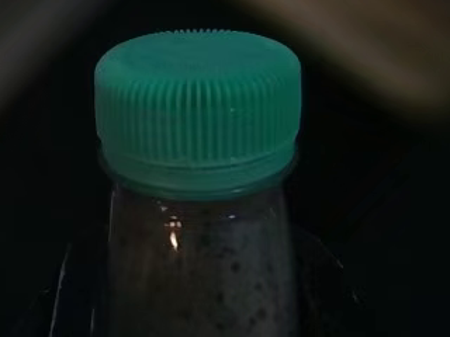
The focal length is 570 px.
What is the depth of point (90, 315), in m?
0.081
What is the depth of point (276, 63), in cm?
7.4
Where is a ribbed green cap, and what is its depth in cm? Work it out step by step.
Location: (198, 107)
Endpoints: (96, 115), (300, 115)
Span in pixels = 300 - 96 = 204 px
Real span ≈ 2.7 cm
Distance = focal length * real span / span in pixels = 570 * 2.7 / 204 = 7.5 cm
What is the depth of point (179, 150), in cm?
7.1
